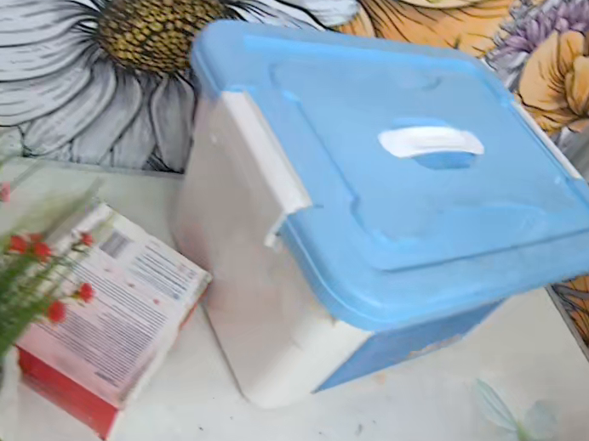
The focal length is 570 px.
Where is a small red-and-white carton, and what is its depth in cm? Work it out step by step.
Location: (92, 355)
Edges: (43, 395), (151, 234)
Span in pixels = sqrt((151 - 43)^2 + (395 - 234)^2) = 194 px
Real span ≈ 13.3 cm
Depth = focal length * real span / span in pixels = 570 * 13.3 / 194 = 39.1 cm
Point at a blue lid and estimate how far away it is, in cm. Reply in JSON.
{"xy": [438, 228], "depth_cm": 37.5}
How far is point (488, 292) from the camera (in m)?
0.363
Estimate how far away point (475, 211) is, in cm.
40.9
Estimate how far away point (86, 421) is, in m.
0.380
